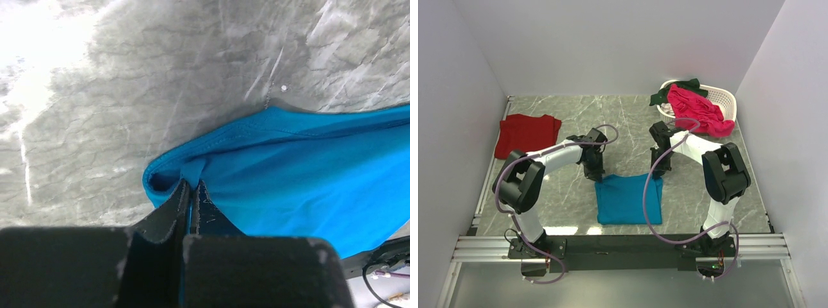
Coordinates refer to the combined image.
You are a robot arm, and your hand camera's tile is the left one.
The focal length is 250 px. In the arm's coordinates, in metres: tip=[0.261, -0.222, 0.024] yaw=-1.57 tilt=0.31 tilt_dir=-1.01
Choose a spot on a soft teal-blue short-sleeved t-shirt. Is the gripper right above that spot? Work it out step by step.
Soft teal-blue short-sleeved t-shirt: pixel (308, 173)
Where the gripper would land: (188, 167)
Offset right in the image ≈ 0.077 m
Offset up in the image ≈ -0.007 m
Image right, in the arm's axes = (cos(yaw), sin(yaw)) = (cos(-1.57), sin(-1.57)) = (0.001, -1.000)
Image up, in the arm's axes = (-sin(yaw), cos(yaw)) = (1.000, 0.001)
Move = offset right × image right + offset up × image up = 0.077 × (0.001, -1.000) + (-0.007) × (1.000, 0.001) = (-0.007, -0.077) m
Target = tip + move = (0.261, -0.222) + (-0.007, -0.077) = (0.254, -0.299) m
Length of the move = √((-0.007)² + (-0.077)²) = 0.077 m
Lined up (within 0.02 m)? 0.077 ≥ 0.02, so no
